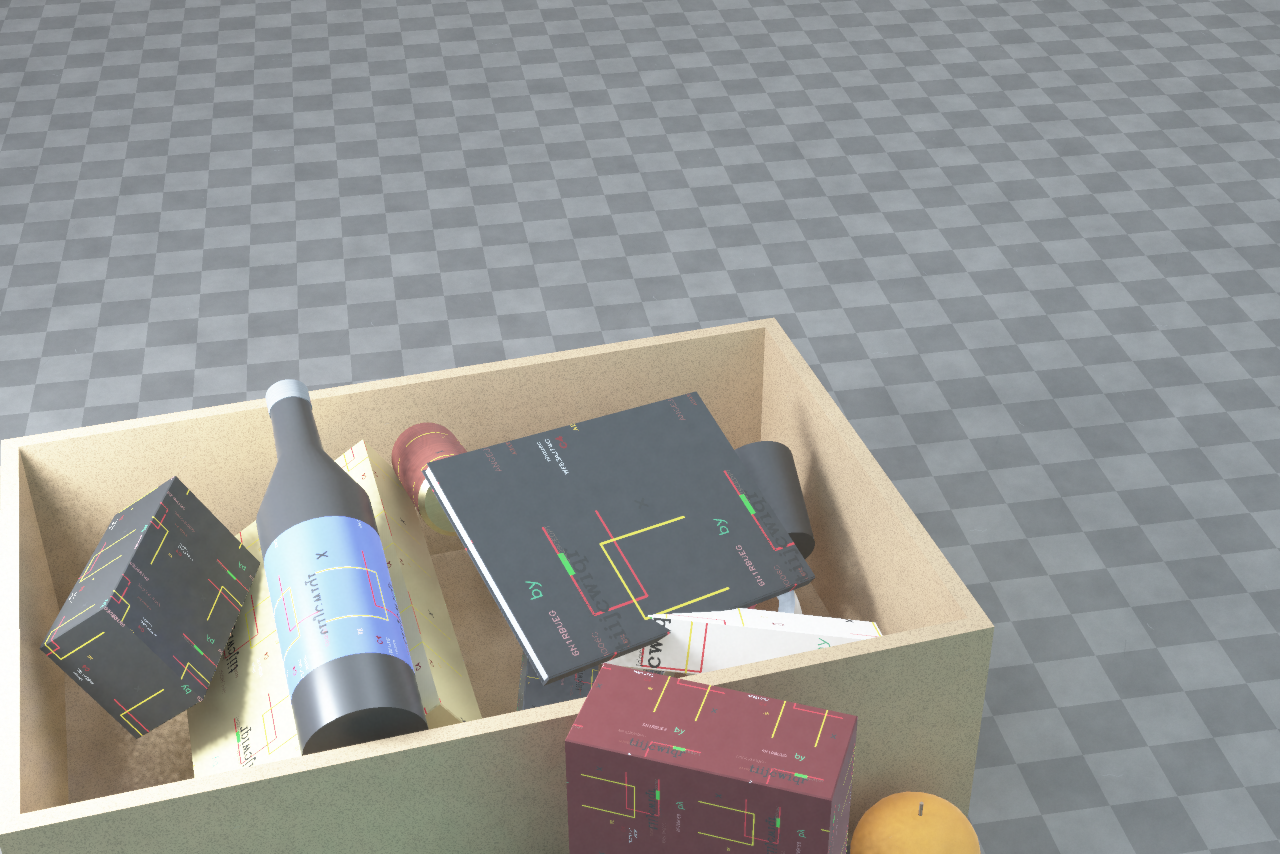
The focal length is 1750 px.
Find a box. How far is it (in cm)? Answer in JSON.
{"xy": [153, 609], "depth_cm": 114.3}
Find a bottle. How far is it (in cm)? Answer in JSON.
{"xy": [331, 592], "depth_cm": 106.7}
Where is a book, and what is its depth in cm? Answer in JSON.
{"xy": [615, 531], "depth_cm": 118.4}
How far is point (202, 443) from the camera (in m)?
1.312
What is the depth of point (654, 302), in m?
1.777
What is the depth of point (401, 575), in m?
1.176
